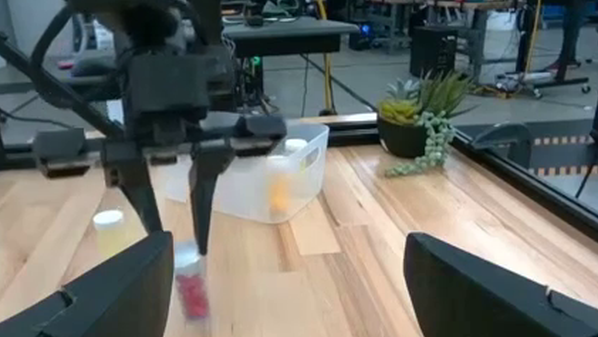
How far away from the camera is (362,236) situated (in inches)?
19.63

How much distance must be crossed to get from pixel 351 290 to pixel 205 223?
151 millimetres

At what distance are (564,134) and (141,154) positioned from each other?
139.34 inches

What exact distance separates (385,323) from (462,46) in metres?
4.830

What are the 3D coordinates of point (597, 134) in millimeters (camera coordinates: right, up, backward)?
(1834, 210, -3046)

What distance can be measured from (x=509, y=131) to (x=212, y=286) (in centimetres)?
50.5

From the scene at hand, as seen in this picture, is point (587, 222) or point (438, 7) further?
point (438, 7)

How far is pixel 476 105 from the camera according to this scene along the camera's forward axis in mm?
3972

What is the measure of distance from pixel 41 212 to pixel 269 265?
312 mm

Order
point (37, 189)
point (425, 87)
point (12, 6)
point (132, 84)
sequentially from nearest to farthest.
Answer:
point (132, 84), point (37, 189), point (425, 87), point (12, 6)

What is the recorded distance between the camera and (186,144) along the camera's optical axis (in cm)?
32.5

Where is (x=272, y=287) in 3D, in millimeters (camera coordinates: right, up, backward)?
(-25, -107, -414)

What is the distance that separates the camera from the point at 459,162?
2.285 feet

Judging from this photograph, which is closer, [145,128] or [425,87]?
[145,128]

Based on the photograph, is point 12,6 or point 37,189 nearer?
point 37,189

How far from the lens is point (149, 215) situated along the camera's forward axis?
0.324m

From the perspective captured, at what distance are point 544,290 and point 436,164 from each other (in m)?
0.618

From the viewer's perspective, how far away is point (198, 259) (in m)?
0.336

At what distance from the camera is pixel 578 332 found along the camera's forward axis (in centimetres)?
6.6

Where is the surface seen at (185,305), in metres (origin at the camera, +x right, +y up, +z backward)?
(-0.088, -0.105, -0.347)

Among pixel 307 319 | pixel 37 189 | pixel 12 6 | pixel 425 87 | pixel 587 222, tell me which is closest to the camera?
pixel 307 319

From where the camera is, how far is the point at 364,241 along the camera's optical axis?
48.9cm

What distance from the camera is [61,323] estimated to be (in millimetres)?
60
